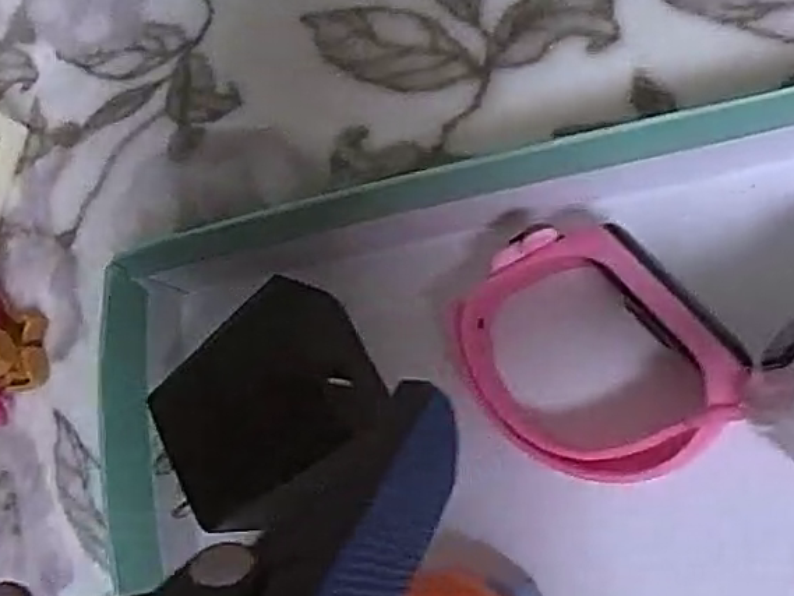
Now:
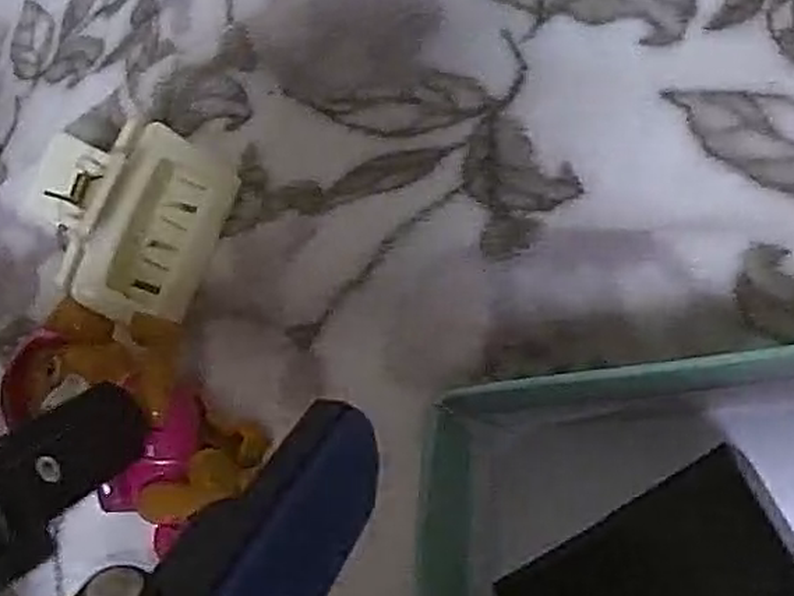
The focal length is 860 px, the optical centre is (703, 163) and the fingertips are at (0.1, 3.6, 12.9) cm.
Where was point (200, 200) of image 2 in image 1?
out of view
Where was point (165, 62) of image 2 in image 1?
out of view
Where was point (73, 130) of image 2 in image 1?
out of view
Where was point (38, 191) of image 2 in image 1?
out of view
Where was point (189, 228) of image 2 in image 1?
out of view
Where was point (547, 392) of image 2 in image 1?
[171, 251]
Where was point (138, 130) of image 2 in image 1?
out of view
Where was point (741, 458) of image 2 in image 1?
[307, 292]
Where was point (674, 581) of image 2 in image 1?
[240, 384]
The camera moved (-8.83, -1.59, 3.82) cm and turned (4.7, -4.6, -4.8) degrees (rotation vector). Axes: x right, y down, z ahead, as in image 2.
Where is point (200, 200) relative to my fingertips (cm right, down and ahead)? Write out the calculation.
In image 1: out of view, so can't triangulate
Depth ≈ 20.3 cm
Right of the camera ≈ -13.5 cm
Down from the camera ≈ 1.0 cm
Offset = (right, down, depth) − fingertips = (-13.5, 1.0, 20.3) − (0.1, 3.6, 12.9) = (-13.6, -2.6, 7.4) cm
Between the fingers? no
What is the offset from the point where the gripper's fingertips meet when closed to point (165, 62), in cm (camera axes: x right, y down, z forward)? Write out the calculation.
In image 1: out of view, so can't triangulate
Depth ≈ 22.1 cm
Right of the camera ≈ -16.2 cm
Down from the camera ≈ -3.0 cm
Offset = (right, down, depth) − fingertips = (-16.2, -3.0, 22.1) − (0.1, 3.6, 12.9) = (-16.3, -6.6, 9.2) cm
Between the fingers? no
